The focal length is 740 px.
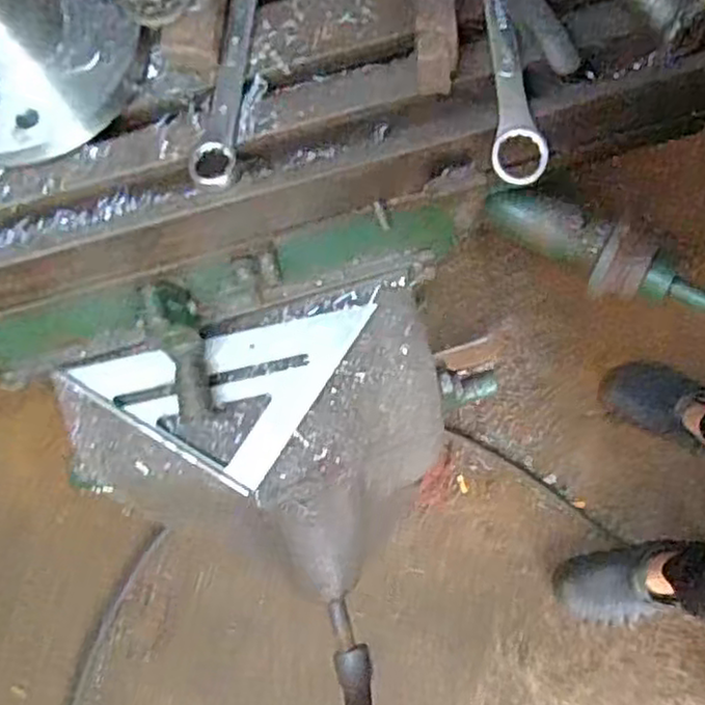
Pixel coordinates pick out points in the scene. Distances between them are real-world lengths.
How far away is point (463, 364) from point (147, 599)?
2.475 ft

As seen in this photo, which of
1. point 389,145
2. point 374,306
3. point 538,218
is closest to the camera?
point 389,145

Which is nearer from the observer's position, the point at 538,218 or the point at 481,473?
the point at 538,218

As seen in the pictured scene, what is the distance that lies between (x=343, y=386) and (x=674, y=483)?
3.046 ft

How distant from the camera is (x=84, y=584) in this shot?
158.8 cm

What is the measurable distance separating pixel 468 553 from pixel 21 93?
110.5 cm

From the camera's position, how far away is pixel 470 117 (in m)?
0.46

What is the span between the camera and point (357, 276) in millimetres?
605

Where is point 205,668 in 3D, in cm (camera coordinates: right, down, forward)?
(-27.6, 60.5, 142.1)

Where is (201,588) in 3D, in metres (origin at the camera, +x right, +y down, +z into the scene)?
(-0.281, 0.452, 1.430)

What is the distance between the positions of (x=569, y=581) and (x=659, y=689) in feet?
0.79

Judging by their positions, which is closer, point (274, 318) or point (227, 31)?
point (227, 31)

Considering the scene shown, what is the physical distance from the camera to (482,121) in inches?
17.83

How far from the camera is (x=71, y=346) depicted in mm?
612

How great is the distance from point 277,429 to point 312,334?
0.08 m

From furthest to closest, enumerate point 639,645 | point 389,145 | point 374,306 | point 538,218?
1. point 639,645
2. point 374,306
3. point 538,218
4. point 389,145

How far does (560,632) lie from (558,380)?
46.8cm

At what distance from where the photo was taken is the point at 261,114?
47.3 cm

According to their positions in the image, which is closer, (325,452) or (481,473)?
(325,452)

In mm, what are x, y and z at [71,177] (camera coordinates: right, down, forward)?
(-165, -104, 479)

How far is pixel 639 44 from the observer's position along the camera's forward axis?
0.46 m

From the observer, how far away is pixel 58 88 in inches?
18.71

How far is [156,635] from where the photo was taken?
144.5 centimetres
